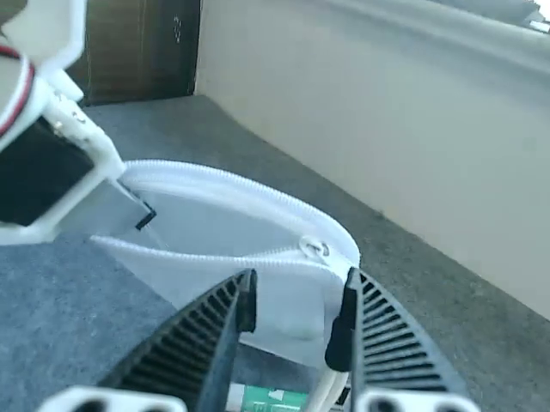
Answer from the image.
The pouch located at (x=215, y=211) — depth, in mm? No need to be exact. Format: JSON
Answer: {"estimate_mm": 169}
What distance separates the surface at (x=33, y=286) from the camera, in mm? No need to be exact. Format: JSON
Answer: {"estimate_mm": 335}
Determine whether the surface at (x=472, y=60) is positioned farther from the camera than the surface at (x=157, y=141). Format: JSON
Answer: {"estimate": false}
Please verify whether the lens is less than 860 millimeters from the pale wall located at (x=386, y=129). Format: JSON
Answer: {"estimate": true}
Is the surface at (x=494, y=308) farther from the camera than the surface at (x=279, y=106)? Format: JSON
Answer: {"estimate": false}
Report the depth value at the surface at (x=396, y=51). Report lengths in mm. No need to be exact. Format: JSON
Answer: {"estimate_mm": 468}
